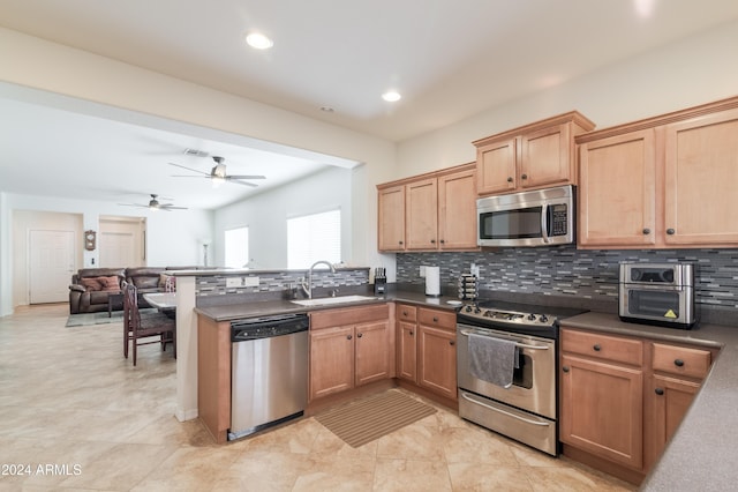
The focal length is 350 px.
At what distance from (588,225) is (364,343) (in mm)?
2034

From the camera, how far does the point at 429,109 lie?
343 cm

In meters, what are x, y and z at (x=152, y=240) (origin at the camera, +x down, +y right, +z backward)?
(-0.14, -6.04, -9.74)

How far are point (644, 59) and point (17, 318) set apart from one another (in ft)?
35.1

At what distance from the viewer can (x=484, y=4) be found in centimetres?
201

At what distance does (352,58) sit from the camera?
2.58 metres

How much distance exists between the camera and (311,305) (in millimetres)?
2930

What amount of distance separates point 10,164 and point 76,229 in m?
4.47

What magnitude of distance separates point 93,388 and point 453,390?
11.4ft

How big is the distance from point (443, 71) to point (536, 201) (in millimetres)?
1247

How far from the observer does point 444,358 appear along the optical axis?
299 centimetres

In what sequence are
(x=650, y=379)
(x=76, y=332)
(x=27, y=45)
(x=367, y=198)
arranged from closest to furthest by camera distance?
(x=650, y=379) < (x=27, y=45) < (x=367, y=198) < (x=76, y=332)

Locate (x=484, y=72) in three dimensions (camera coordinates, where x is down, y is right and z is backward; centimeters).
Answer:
(-137, 92, -276)

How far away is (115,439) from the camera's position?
8.25 ft

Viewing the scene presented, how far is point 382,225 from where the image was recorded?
4133 millimetres

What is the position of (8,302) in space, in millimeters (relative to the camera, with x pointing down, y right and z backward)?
(1223, -7881, -7633)

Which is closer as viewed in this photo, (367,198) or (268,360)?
(268,360)

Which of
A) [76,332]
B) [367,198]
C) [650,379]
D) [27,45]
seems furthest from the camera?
[76,332]

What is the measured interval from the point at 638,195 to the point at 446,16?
65.0 inches

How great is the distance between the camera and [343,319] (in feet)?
10.0

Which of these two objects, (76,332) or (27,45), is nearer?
(27,45)

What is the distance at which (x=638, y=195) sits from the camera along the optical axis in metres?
2.24
